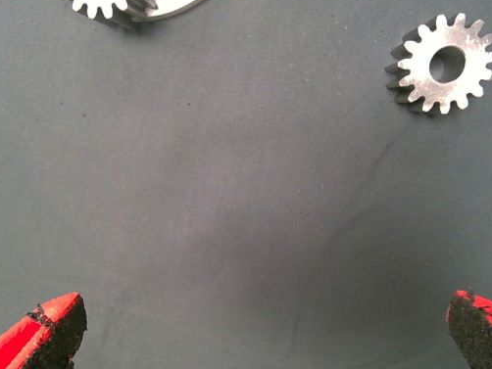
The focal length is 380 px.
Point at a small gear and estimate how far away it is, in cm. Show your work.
Pixel: (452, 45)
Endpoints: (417, 28), (468, 99)
Span in pixels = √((468 − 417)² + (99 − 28)²) = 87 px
Physical span ≈ 4.1 cm
Depth = focal length × physical span / span in pixels = 380 × 4.1 / 87 = 17.9 cm
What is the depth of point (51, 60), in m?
0.219
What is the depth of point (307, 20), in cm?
19.8
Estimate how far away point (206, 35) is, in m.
0.206
